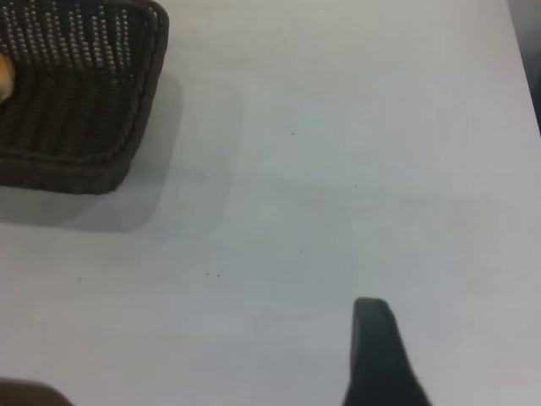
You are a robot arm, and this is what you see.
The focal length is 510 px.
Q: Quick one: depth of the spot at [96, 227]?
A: About 47.2 cm.
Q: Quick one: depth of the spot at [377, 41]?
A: About 62.3 cm.
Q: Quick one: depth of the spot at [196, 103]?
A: About 55.4 cm.
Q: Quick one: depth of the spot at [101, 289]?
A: About 44.3 cm.
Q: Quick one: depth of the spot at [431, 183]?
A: About 52.4 cm.
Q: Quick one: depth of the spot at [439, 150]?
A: About 54.7 cm.
